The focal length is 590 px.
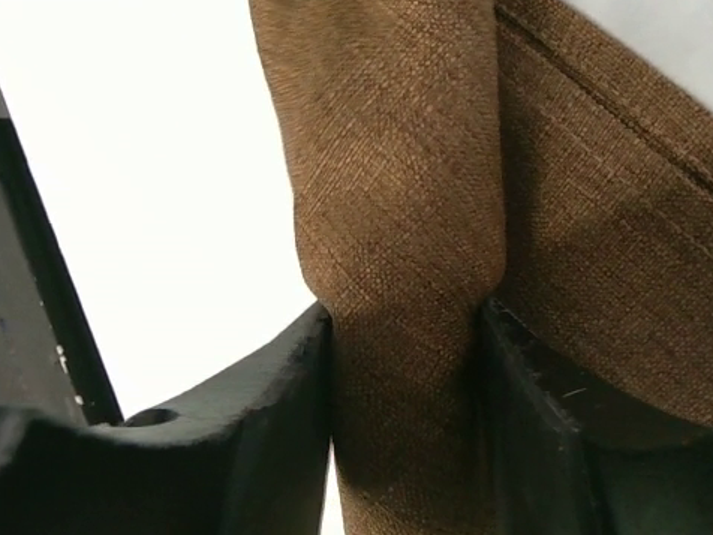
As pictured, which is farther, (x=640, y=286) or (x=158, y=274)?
(x=158, y=274)

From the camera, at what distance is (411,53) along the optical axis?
0.12 metres

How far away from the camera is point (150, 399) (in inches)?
11.53

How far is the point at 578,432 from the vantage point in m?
0.06

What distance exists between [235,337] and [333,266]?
0.392 ft

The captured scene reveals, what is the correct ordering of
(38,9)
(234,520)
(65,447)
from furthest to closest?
(38,9) > (234,520) > (65,447)

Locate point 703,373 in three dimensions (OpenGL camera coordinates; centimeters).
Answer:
(7.8, -2.4, -12.6)

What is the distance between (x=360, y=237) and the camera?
0.13 metres

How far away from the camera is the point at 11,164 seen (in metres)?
0.35

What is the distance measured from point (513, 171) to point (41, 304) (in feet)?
0.99

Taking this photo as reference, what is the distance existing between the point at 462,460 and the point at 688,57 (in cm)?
10.2

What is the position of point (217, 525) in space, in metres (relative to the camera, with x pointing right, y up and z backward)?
(-0.014, -0.026, -0.063)

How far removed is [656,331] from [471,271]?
1.81 inches

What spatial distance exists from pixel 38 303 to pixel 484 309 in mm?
305

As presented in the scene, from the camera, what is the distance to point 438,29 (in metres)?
0.12

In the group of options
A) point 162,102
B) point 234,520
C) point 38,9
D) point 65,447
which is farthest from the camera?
point 38,9

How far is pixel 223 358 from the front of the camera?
248 millimetres

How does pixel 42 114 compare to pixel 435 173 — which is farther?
pixel 42 114

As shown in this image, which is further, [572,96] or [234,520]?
[572,96]

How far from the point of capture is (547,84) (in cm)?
13.5

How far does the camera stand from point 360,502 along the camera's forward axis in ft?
0.47

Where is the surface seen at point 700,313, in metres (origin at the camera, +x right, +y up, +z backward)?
(0.076, -0.010, -0.124)

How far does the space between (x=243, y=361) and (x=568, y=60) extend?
98mm
